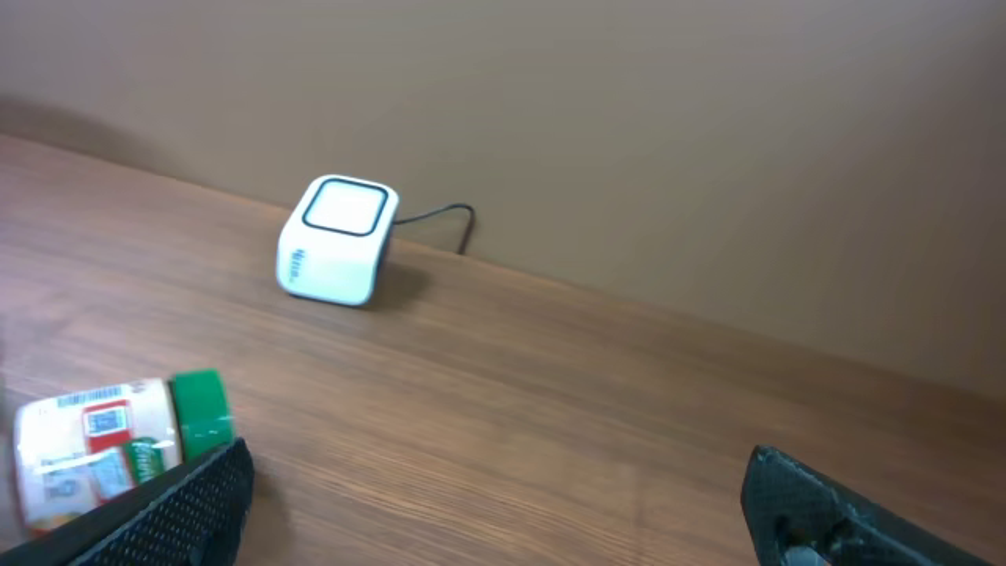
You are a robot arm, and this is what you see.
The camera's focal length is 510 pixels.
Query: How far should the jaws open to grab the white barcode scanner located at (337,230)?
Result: It measures about 9.3 cm.
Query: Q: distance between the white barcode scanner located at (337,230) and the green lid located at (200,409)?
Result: Best guess: 24.9 cm.
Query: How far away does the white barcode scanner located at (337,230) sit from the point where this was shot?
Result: It's about 47.2 cm away.
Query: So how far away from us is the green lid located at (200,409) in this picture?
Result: Roughly 24.9 cm.
